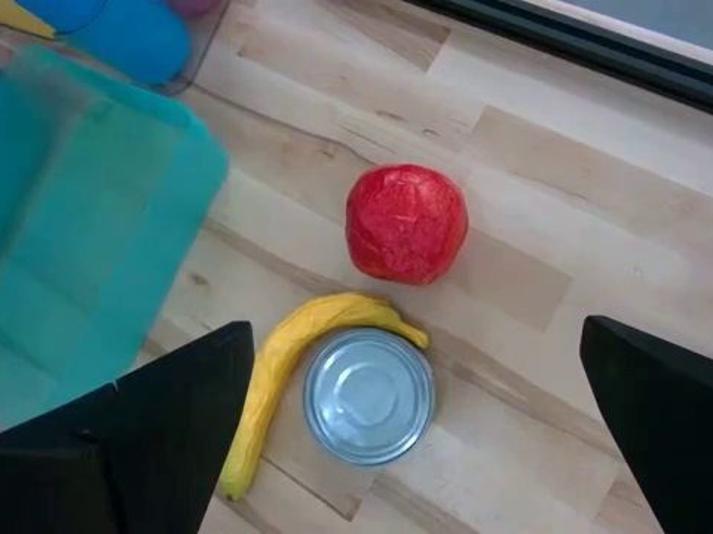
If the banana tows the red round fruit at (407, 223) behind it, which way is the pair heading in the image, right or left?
Left
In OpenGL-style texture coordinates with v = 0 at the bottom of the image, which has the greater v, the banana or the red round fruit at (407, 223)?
The red round fruit
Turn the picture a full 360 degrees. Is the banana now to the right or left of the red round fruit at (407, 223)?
Left
